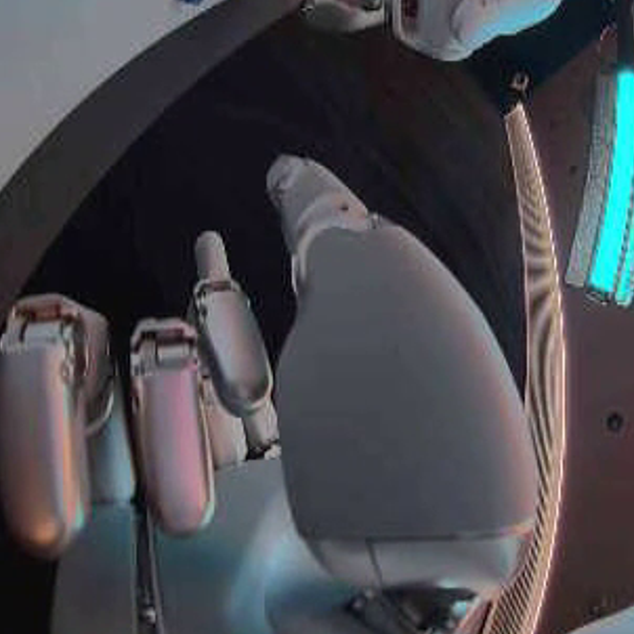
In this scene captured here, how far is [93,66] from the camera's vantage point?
0.139 m

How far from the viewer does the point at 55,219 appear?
19.8 centimetres

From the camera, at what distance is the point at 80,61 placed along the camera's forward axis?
12.4 centimetres

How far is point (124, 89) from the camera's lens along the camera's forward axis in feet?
0.665

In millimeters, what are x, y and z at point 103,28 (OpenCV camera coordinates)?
(-153, -169, 125)

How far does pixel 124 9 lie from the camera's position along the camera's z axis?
0.131 meters

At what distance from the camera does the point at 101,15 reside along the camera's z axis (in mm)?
115

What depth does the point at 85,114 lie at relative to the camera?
169mm

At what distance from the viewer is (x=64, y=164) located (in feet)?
0.575

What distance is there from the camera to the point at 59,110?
0.430 feet
